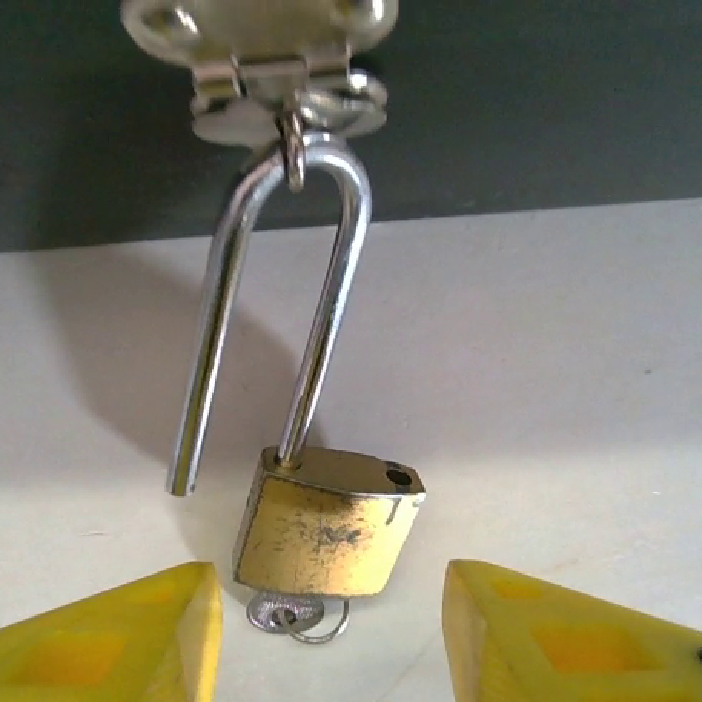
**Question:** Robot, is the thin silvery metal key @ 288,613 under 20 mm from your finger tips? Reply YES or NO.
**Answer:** NO

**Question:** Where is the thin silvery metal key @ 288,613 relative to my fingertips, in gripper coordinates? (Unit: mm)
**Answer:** Shift 8 mm to the left, 28 mm down and 21 mm forward.

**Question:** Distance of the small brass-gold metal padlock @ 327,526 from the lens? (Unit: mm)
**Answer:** The depth is 106 mm.

